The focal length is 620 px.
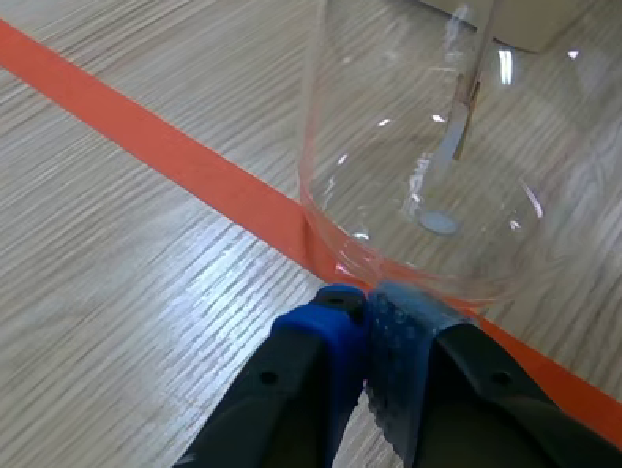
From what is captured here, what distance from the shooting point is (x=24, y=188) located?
215 mm

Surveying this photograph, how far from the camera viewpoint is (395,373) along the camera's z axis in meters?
0.133

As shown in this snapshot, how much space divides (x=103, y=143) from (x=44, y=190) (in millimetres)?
29

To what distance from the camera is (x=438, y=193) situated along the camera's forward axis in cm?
21.9

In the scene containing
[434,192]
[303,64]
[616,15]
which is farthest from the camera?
[616,15]

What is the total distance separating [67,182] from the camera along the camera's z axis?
0.217 meters

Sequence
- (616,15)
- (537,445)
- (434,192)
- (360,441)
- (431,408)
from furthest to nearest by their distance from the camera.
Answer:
(616,15) → (434,192) → (360,441) → (431,408) → (537,445)

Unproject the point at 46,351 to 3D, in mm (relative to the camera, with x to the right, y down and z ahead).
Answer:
(-75, 34, 175)

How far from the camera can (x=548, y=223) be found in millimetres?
212

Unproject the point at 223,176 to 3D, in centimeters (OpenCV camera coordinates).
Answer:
(-3.1, -2.0, 22.1)

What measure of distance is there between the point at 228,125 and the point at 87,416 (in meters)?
0.120

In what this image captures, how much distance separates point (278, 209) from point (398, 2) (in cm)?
13.9

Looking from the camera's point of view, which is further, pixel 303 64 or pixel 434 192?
pixel 303 64

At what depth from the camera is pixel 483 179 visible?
0.736 feet

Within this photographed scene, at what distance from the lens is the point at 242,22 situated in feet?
0.920

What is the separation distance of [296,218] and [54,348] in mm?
85

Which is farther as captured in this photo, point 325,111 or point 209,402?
point 325,111

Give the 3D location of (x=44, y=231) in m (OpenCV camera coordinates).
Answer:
(-0.086, -0.001, 0.203)

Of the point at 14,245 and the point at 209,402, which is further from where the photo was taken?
the point at 14,245

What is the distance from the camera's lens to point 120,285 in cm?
19.0

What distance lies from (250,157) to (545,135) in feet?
0.371

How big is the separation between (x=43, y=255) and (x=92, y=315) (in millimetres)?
30

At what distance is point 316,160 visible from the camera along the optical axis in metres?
0.227
